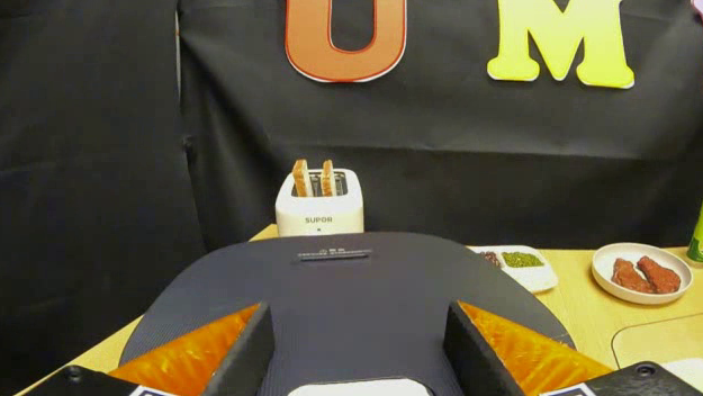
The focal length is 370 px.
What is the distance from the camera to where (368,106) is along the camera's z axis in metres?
0.73

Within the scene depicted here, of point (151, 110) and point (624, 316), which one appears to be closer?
point (624, 316)

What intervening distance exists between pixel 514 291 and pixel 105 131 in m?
0.81

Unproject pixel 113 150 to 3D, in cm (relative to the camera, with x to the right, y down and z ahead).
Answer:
(-53.6, -10.5, 66.8)

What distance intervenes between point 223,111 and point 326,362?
79.5 cm

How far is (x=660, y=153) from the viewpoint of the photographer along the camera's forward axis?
58.9 centimetres

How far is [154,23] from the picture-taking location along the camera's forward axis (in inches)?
25.87

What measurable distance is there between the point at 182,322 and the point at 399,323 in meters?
0.11

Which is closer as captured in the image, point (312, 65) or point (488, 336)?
point (488, 336)

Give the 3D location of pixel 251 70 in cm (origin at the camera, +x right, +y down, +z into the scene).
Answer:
(-23.5, -32.8, 75.4)

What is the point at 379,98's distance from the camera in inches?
28.55

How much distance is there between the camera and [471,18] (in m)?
0.63

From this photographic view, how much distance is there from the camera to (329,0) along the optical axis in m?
0.68

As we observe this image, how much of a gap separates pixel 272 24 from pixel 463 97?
473 millimetres

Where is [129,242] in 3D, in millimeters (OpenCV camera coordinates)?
(-531, 134, 739)

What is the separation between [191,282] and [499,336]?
17.8 centimetres

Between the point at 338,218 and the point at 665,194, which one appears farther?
the point at 665,194

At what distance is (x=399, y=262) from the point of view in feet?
0.77

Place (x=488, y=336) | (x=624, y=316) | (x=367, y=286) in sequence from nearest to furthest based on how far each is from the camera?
(x=488, y=336), (x=367, y=286), (x=624, y=316)

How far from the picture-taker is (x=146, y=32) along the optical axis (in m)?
0.65

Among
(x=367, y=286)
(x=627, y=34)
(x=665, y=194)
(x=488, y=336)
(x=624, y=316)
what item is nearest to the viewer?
(x=488, y=336)

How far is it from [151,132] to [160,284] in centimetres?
43.7

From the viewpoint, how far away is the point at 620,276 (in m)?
0.45
